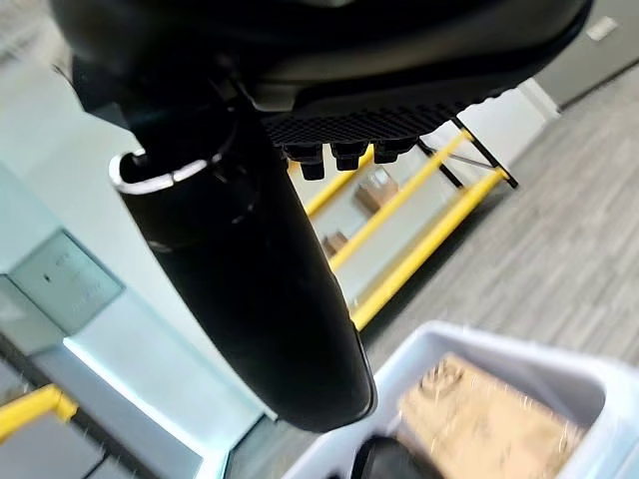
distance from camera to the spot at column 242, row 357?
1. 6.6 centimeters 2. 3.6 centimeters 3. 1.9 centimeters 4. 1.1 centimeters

1. 6.6 centimeters

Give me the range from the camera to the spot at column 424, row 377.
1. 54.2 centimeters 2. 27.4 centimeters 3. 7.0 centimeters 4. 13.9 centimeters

1. 54.2 centimeters

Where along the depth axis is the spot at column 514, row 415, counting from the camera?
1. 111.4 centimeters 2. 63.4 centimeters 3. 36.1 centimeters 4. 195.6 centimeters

3. 36.1 centimeters

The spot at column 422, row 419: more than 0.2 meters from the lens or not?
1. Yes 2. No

1. Yes

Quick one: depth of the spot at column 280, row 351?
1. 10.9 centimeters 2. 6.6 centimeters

2. 6.6 centimeters

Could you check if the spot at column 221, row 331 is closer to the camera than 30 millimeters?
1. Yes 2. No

2. No

